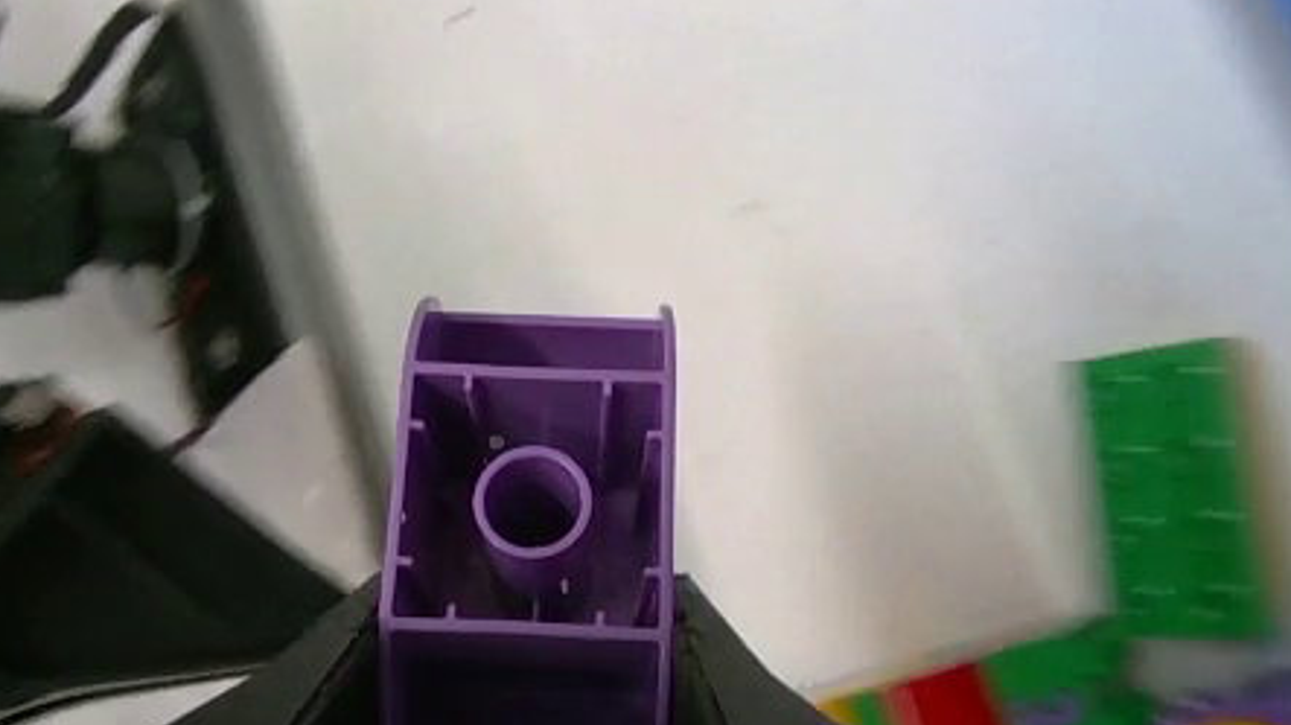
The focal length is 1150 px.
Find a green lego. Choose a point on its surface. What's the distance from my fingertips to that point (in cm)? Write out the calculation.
Where the fingertips would meet: at (535, 599), depth ≈ 14.9 cm
Green lego: at (1161, 403), depth ≈ 24.4 cm
Forward = object depth − fingertip depth = 24.4 − 14.9 = 9.5 cm
Right of the fingertips ≈ 13.1 cm
Down from the fingertips ≈ -3.1 cm
Distance = √(forward² + right² + down²) = √(9.5² + 13.1² + (-3.1)²) = 16.5 cm
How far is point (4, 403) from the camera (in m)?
0.24
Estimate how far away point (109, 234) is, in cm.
53.1
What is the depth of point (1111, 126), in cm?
27.3
